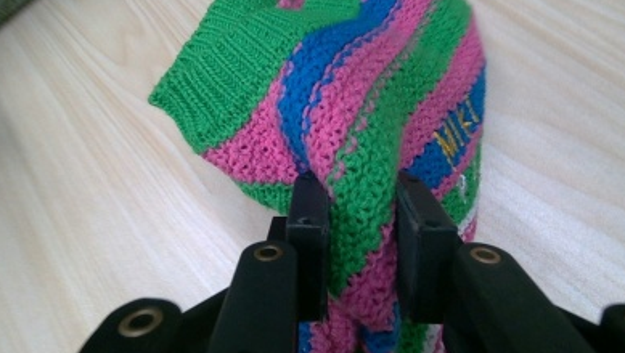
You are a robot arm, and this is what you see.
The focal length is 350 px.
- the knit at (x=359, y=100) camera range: 0.093 meters.
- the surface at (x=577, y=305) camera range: 0.134 meters.
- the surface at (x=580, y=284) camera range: 0.135 meters.
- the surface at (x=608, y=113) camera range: 0.150 meters.
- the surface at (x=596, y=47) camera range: 0.158 meters.
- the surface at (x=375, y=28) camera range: 0.131 meters.
